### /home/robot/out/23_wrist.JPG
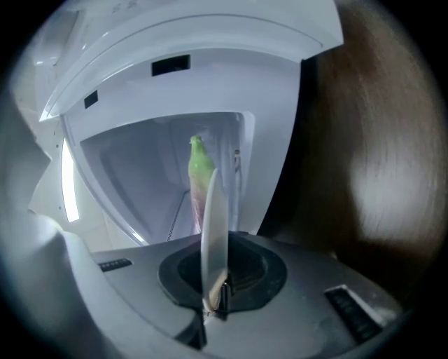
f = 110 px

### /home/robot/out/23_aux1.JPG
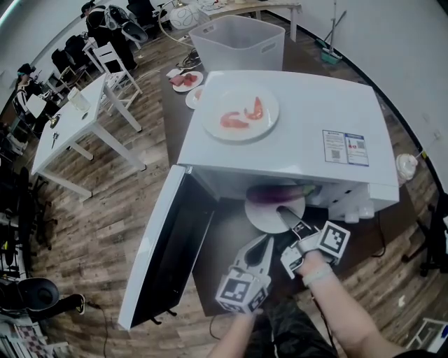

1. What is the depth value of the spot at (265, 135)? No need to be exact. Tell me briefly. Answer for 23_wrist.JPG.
Somewhere near 3 inches.
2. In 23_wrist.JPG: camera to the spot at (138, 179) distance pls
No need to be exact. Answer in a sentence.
I'd estimate 6 inches.
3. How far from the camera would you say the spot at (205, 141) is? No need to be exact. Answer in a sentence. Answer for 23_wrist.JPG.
It's roughly 13 inches from the lens.
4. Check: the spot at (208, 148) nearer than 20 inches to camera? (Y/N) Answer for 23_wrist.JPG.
Y
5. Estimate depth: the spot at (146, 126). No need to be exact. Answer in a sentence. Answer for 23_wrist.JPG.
It's roughly 7 inches from the lens.
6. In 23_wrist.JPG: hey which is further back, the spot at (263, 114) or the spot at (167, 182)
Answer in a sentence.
The spot at (167, 182) sits farther back.
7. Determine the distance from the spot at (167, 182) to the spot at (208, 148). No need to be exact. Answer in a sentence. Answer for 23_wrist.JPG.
The distance is about 7 inches.
